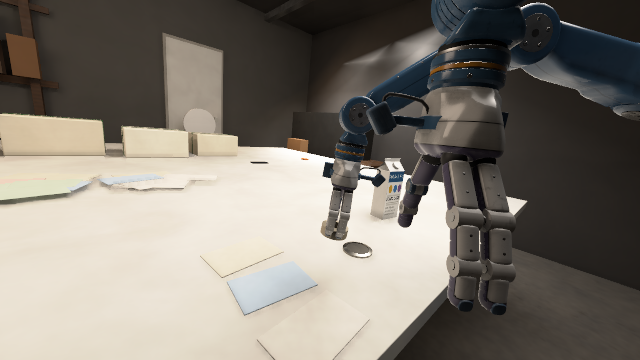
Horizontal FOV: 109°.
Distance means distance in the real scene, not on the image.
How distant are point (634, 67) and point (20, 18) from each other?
4.304m

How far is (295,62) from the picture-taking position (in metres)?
4.649

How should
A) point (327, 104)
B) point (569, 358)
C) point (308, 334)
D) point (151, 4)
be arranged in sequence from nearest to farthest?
point (308, 334), point (569, 358), point (151, 4), point (327, 104)

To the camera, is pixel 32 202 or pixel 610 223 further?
pixel 610 223

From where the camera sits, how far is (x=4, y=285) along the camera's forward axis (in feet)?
1.443

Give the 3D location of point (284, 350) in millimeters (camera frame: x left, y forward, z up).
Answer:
(56, 364, -269)

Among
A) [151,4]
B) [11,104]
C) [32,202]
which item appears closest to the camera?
[32,202]

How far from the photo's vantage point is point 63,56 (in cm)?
263.5

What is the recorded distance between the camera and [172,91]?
333.4 cm

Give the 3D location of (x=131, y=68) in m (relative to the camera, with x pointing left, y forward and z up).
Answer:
(2.476, 3.040, 1.465)

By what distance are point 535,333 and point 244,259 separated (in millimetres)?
1879

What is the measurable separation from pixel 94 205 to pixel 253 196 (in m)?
0.571

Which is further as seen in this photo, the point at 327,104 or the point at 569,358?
the point at 327,104

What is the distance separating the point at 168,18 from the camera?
3180 mm

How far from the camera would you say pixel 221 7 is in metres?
3.574

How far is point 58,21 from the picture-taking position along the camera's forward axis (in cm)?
255.7

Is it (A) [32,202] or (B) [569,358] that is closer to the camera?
(A) [32,202]

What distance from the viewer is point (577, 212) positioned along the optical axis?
2245mm

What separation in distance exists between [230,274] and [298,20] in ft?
15.697

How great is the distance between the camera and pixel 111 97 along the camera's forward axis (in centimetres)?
297.3

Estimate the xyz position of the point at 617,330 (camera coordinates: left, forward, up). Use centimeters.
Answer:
(-194.8, 151.5, -98.5)

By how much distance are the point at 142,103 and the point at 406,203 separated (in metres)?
4.017

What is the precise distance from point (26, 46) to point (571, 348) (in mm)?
5075
